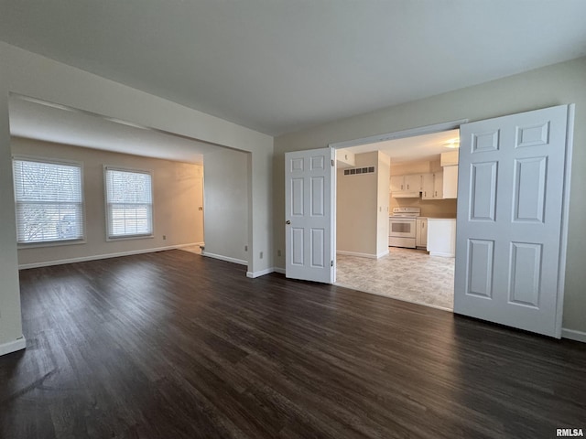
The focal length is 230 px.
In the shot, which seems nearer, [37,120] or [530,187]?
[530,187]

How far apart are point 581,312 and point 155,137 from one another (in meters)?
6.17

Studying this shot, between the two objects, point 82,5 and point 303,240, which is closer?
point 82,5

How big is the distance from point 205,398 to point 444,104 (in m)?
3.68

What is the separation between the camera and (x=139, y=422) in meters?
1.35

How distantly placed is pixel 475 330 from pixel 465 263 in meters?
0.69

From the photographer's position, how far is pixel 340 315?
8.88 ft

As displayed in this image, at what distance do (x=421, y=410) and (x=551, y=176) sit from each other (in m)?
2.35

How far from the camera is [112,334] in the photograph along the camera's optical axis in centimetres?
230

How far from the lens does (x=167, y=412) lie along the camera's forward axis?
142 cm

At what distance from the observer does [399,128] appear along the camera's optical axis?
3.09 metres

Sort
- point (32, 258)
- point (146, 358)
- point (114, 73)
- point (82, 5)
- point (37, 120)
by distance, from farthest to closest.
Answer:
1. point (32, 258)
2. point (37, 120)
3. point (114, 73)
4. point (146, 358)
5. point (82, 5)

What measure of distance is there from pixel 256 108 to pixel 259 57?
44.7 inches

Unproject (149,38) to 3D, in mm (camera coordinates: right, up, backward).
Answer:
(-1149, 1450, -1878)

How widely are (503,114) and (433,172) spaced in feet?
15.9

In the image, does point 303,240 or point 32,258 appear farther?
point 32,258

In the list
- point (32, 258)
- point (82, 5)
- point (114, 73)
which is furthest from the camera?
point (32, 258)

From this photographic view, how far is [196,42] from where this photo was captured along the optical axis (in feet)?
6.31

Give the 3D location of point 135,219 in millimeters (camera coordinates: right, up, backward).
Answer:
(-4212, 12, -6246)

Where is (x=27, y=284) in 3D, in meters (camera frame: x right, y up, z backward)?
(-4.22, -1.04, -3.72)

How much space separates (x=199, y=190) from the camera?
7570 millimetres

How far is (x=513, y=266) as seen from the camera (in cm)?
237

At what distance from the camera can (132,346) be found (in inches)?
82.7
